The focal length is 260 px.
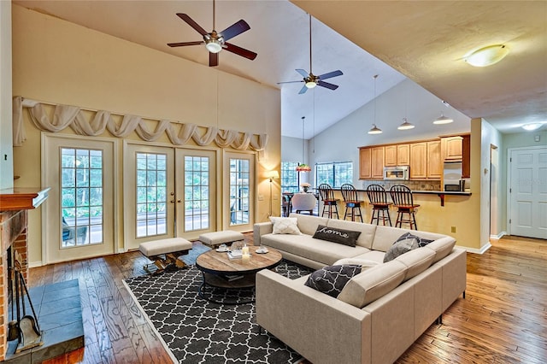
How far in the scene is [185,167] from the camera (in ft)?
18.8

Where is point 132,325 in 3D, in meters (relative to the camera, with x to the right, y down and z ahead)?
(-1.35, 1.38, 2.48)

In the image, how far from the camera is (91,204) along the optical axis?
463 cm

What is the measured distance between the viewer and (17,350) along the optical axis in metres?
1.95

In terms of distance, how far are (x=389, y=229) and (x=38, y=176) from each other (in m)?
5.39

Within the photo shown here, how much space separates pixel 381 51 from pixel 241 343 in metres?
2.90

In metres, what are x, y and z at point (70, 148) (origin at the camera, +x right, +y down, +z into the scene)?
(-3.46, -0.58, 4.43)

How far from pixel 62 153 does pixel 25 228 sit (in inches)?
72.7

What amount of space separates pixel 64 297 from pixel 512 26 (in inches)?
196

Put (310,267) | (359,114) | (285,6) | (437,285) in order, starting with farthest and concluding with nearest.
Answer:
(359,114) > (285,6) > (310,267) > (437,285)

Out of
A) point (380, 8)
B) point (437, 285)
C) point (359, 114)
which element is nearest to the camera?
point (380, 8)

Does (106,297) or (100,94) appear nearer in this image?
(106,297)

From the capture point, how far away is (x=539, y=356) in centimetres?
207

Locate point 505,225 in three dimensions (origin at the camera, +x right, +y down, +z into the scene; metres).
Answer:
(5.72, 1.06, 6.39)

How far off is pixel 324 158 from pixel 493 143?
579 centimetres

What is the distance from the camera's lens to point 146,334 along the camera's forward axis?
2350 millimetres

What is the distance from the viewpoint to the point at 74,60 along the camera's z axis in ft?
14.3

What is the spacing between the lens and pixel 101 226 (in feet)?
15.5

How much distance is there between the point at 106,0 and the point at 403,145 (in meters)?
7.93

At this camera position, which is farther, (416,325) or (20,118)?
(20,118)

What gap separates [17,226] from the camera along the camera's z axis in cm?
243

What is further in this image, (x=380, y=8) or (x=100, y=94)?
(x=100, y=94)

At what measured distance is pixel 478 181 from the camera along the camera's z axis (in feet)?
15.6
